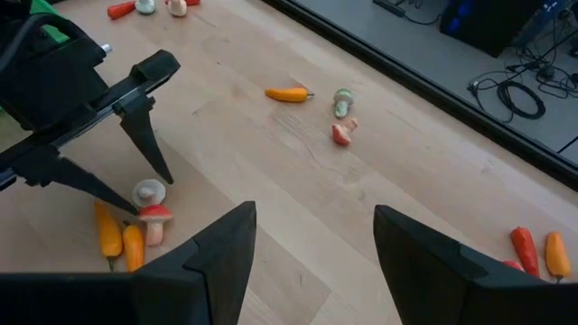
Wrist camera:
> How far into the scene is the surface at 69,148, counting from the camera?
Depth: 12.1 inches.
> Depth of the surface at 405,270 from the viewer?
I'd say 3.2 inches.
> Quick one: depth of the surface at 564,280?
Around 11.5 inches.
